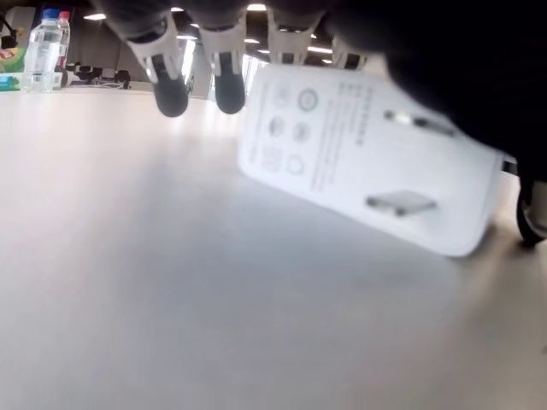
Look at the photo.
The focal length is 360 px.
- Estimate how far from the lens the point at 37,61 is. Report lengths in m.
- 0.420 metres
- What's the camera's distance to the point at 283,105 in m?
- 0.073 metres
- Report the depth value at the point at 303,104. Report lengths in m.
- 0.070 metres
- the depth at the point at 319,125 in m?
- 0.069 metres
